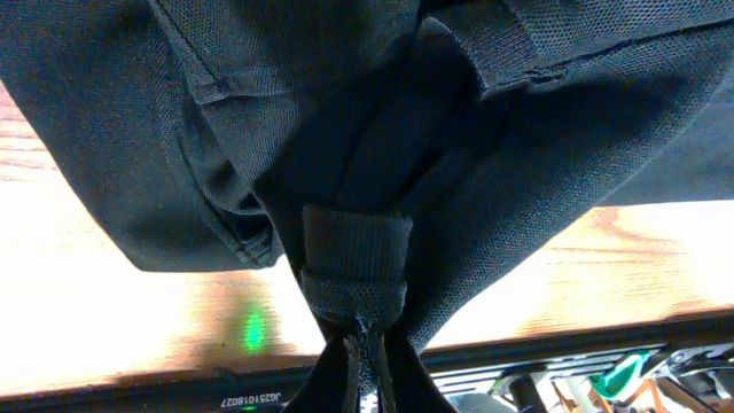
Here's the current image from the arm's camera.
Prompt: Give me the range from the camera to the point at (332, 184). [inches]
Response: 5.9

Prompt: Give me the range from the camera to the point at (665, 188). [inches]
Response: 8.6

Prompt: Give me the range from the camera to the point at (95, 123). [inches]
Response: 5.3

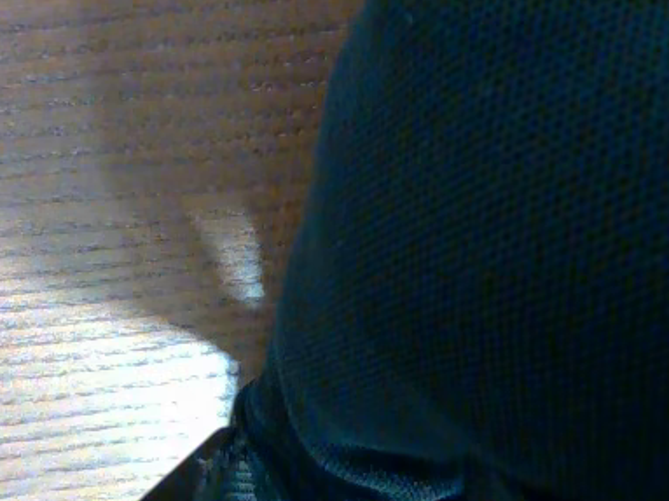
Prompt: Give me the range from the camera to the point at (55, 72). [inches]
Response: 3.7

Prompt: Give me the range from the camera to the point at (441, 489). [inches]
Response: 3.7

Prompt: Give me the range from the camera to the point at (294, 229). [inches]
Response: 4.1

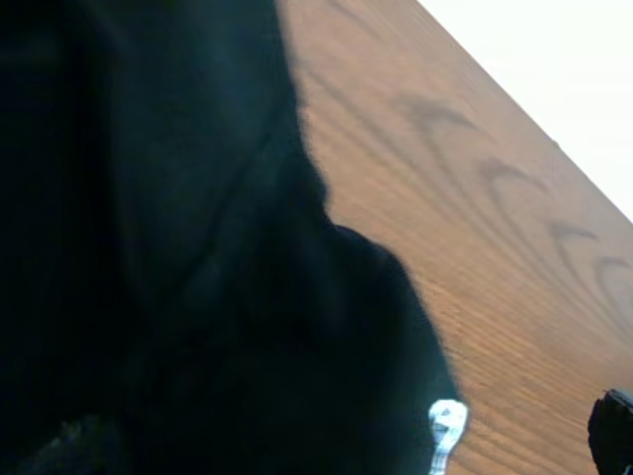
Prompt: Give me the range from the camera to the point at (630, 38). [inches]
Response: 14.3

Prompt: Give me the range from the camera to the point at (514, 189). [inches]
Response: 16.7

Prompt: Give me the range from the camera to the point at (525, 35). [inches]
Response: 15.3

